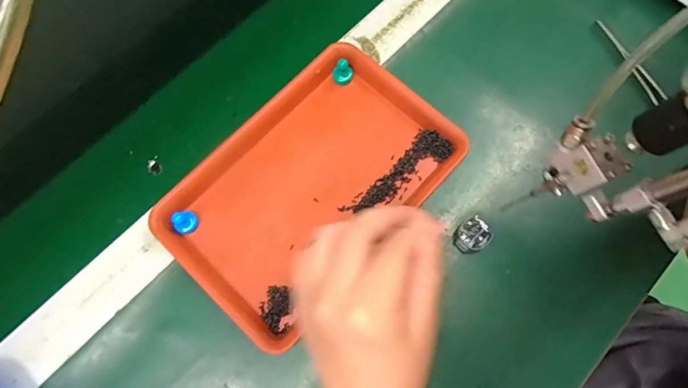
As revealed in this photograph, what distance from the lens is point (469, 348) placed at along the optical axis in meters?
0.556

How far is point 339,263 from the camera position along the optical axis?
23.6 cm

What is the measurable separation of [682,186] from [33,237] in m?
0.463

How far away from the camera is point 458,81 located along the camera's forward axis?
38.9 centimetres

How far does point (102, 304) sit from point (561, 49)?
1.562ft

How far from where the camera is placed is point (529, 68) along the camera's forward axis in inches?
15.50

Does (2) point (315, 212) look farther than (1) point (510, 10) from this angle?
No

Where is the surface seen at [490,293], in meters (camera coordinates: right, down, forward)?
(0.207, 0.141, 0.567)

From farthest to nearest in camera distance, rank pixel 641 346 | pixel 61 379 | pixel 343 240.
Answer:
pixel 641 346 → pixel 61 379 → pixel 343 240

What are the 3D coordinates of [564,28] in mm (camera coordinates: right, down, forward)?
(219, -164, 398)

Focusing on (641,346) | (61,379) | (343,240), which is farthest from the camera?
(641,346)

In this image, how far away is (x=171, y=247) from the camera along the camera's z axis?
317mm

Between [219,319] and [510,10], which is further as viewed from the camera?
[510,10]

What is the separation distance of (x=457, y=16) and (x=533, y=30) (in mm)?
78

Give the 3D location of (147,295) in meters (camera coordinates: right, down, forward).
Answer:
(-0.159, 0.082, 0.325)

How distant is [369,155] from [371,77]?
0.074 metres

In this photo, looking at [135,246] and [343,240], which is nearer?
[343,240]

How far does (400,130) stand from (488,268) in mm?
307

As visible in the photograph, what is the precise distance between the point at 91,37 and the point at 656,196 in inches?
24.77

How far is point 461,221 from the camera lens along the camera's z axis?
1.111 feet

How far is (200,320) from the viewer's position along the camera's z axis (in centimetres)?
31.7

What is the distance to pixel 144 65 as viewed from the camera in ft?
1.926

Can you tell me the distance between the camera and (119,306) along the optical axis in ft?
1.066
